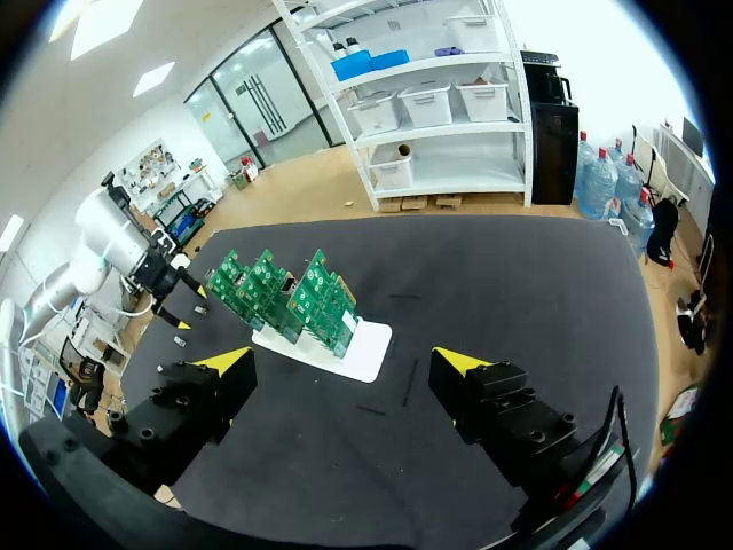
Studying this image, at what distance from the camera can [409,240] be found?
0.403 m

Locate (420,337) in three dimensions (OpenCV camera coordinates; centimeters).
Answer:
(8.5, 8.6, 28.0)

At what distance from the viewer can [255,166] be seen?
13.374ft

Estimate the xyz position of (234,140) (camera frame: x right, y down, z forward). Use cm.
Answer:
(-222.4, -240.8, 374.6)

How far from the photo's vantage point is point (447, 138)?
5.050 ft

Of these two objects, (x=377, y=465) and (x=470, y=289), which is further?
(x=470, y=289)

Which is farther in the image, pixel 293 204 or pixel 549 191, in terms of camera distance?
pixel 293 204

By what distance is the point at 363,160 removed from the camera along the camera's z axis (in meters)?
1.575

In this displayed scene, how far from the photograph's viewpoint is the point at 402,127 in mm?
1270

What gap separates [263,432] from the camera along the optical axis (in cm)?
25.8

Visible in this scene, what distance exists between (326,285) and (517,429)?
20.6 centimetres

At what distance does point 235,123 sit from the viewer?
11.228 ft

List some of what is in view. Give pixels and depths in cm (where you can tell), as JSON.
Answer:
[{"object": "boards", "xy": [288, 292]}, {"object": "white block", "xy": [364, 347], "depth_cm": 29.6}]

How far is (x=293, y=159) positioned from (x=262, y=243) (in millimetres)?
3713

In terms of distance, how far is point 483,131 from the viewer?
1.024 metres

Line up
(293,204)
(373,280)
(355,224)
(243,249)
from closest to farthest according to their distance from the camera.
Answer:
1. (373,280)
2. (355,224)
3. (243,249)
4. (293,204)

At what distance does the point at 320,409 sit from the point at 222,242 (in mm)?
649

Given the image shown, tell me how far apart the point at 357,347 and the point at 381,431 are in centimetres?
11.4
